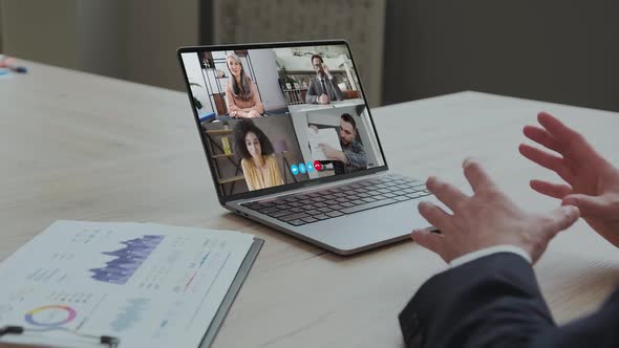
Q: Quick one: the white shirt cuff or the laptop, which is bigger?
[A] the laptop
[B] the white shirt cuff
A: A
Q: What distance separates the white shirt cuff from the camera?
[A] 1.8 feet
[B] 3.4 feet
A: B
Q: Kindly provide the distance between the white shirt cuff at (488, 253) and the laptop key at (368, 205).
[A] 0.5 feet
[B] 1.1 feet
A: B
